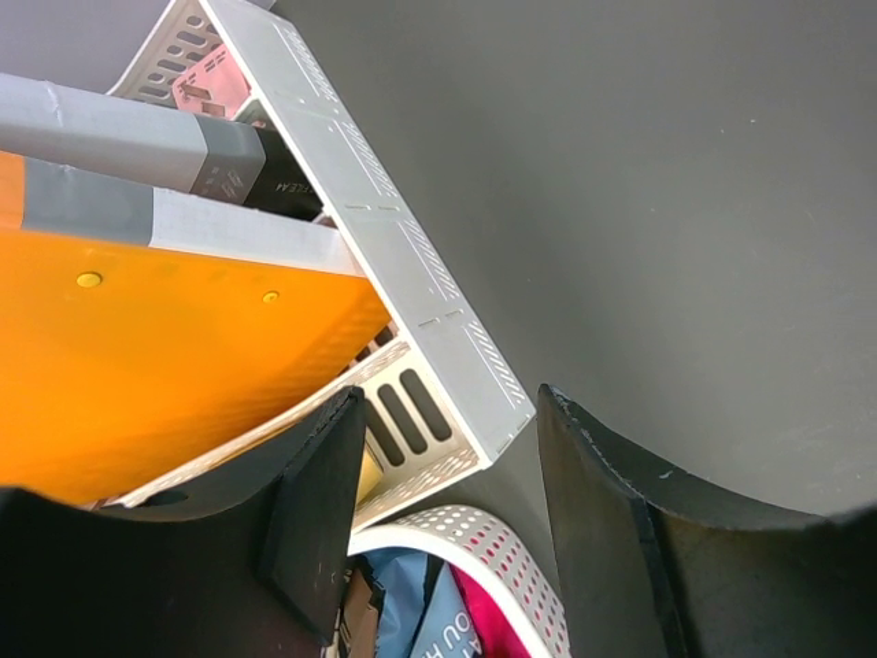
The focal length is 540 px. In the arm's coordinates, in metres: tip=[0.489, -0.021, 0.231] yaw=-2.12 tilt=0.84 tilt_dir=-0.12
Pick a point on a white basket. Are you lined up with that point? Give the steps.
White basket: at (540, 634)
Where the gripper would land if lowered straight down: (593, 321)
Gap right in the image ≈ -0.011 m
Gap up in the image ≈ -0.172 m
Image right, in the arm's axes = (cos(yaw), sin(yaw)) = (cos(-2.12), sin(-2.12)) = (-0.522, -0.853)
Image up, in the arm's axes = (-sin(yaw), cos(yaw)) = (0.853, -0.522)
Move = gap right · image right + gap up · image up = -0.011 · (-0.522, -0.853) + (-0.172) · (0.853, -0.522) = (-0.141, 0.099) m
Target = tip + move = (0.489, -0.021) + (-0.141, 0.099) = (0.348, 0.078) m
Distance to move = √((-0.141)² + 0.099²) = 0.172 m
Lined up (within 0.02 m)? 0.172 ≥ 0.02, so no
